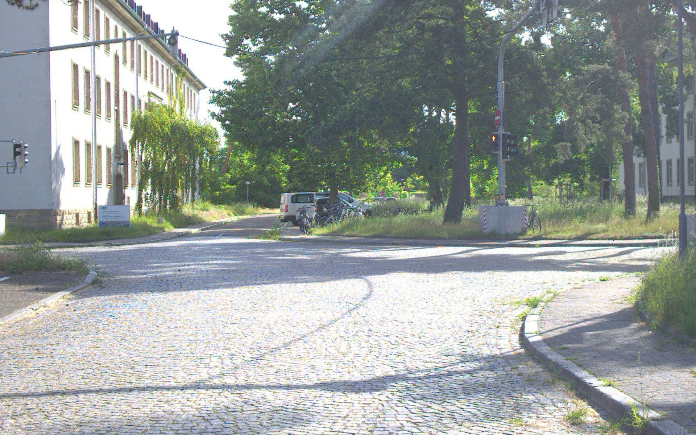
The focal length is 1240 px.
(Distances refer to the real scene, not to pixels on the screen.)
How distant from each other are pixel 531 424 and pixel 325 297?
32.4 ft

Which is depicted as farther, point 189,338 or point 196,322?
point 196,322

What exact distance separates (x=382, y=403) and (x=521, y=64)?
115ft

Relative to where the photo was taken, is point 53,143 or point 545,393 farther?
point 53,143

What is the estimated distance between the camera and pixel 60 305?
18.7 m

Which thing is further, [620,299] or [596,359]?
[620,299]

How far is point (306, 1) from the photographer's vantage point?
6526 cm

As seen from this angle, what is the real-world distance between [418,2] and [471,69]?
471 centimetres

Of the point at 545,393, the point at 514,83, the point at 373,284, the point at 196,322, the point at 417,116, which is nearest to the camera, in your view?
the point at 545,393

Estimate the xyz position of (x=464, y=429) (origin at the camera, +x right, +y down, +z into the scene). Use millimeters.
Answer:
(787, 1424, 8220)

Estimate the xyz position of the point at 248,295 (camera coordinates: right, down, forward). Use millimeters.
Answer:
(-1513, 1269, 19286)

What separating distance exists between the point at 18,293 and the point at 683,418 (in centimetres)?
1387

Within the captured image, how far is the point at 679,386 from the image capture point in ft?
31.0

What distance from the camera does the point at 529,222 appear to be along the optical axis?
133 ft

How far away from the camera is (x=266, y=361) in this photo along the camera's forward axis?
11.5 meters

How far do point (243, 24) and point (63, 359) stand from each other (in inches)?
1911

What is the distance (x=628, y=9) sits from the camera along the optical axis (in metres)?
37.9

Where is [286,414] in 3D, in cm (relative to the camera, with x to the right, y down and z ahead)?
(-41, 140, 868)

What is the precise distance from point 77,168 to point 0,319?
39002mm

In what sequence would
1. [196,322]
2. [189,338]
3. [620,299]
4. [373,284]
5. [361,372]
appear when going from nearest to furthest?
[361,372], [189,338], [196,322], [620,299], [373,284]

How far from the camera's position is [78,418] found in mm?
8601

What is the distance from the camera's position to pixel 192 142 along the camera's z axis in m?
71.0

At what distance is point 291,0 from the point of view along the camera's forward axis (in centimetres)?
6139
